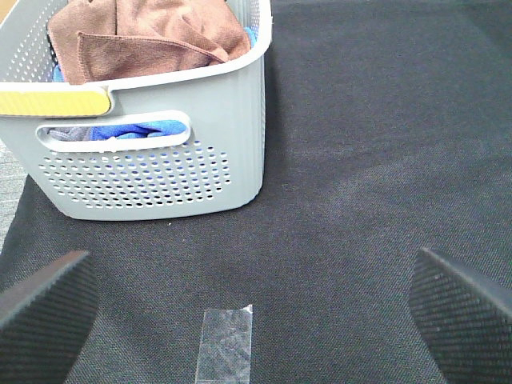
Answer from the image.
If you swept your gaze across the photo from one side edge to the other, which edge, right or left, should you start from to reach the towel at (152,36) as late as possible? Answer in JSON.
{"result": "right"}
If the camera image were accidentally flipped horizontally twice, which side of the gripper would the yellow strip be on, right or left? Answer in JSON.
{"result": "left"}
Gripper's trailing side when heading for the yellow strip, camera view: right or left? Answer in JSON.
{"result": "right"}
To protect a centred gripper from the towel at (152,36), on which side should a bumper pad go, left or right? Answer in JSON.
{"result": "left"}
